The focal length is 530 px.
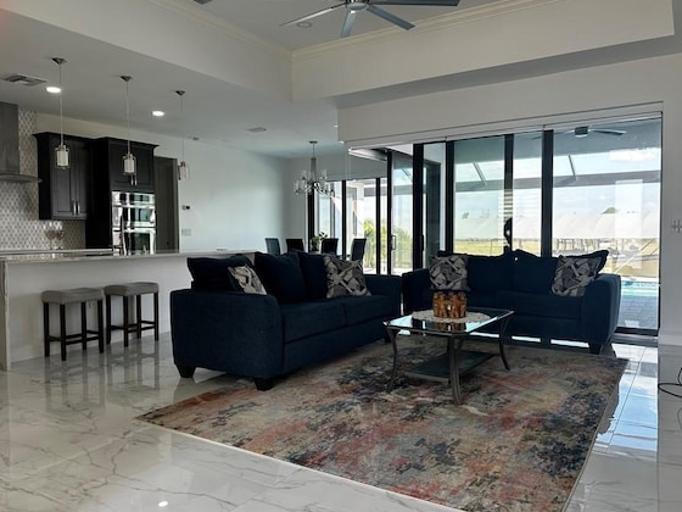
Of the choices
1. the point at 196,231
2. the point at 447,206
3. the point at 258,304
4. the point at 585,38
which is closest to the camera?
the point at 258,304

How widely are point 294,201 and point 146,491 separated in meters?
9.84

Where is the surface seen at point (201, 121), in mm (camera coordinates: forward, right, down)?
(7661, -2033, -1960)

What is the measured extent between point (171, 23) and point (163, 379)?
3292 mm

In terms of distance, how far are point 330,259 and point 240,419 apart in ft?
7.75

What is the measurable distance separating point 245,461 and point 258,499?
387 mm

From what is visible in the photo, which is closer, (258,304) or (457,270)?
(258,304)

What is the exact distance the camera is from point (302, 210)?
11722 mm

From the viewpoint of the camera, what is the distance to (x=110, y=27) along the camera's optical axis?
4424mm

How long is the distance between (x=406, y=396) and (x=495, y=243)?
12.5 feet

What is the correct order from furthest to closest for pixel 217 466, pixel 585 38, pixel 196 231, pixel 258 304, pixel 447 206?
pixel 196 231 > pixel 447 206 > pixel 585 38 > pixel 258 304 > pixel 217 466

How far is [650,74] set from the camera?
5.38m

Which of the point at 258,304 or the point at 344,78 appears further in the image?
the point at 344,78

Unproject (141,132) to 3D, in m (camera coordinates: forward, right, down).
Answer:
(8.37, -3.18, -1.97)

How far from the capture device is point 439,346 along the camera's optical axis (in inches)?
201

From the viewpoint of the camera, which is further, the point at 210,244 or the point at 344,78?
the point at 210,244

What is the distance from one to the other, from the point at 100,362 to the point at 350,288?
92.5 inches

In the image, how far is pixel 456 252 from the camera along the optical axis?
697cm

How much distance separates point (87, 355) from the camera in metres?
4.88

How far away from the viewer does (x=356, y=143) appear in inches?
285

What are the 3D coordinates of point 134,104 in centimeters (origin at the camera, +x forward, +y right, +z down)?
(659, -260, -191)

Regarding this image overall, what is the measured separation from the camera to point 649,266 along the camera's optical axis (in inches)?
232

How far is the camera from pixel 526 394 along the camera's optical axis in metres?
3.65
